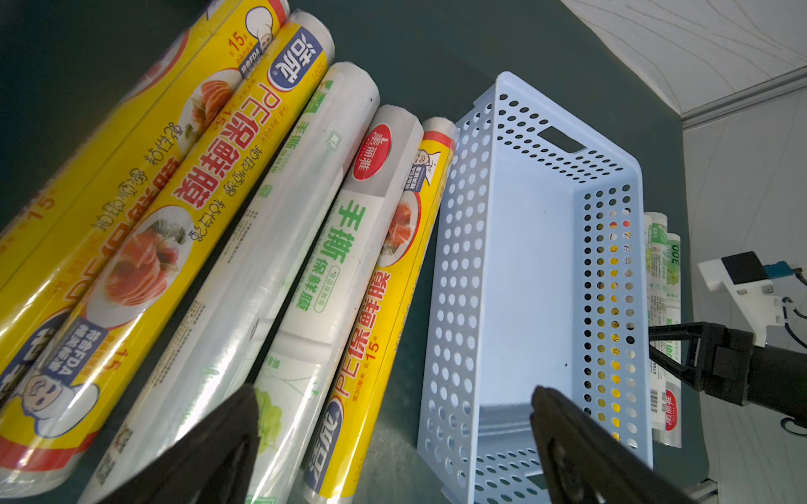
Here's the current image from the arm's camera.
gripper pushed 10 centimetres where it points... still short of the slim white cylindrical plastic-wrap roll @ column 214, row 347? no
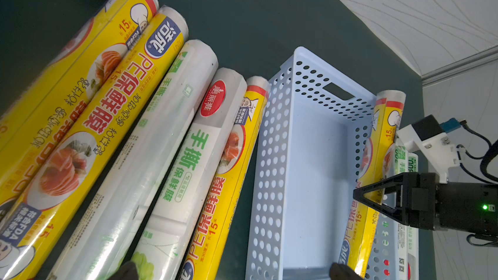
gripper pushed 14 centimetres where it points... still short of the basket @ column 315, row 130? yes
